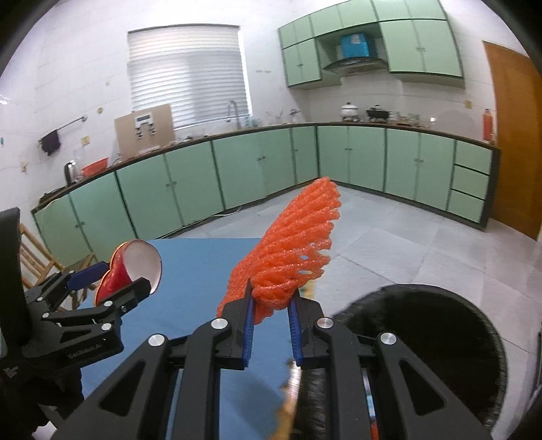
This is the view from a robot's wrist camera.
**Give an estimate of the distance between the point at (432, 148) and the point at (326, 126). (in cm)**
128 cm

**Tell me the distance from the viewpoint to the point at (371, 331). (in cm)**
28 cm

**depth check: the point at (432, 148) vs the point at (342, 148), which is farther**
the point at (342, 148)

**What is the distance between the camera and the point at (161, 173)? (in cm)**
150 cm

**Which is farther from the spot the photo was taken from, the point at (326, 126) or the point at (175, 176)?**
the point at (326, 126)

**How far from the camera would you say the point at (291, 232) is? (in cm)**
10 cm

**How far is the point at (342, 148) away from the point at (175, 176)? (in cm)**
182 cm

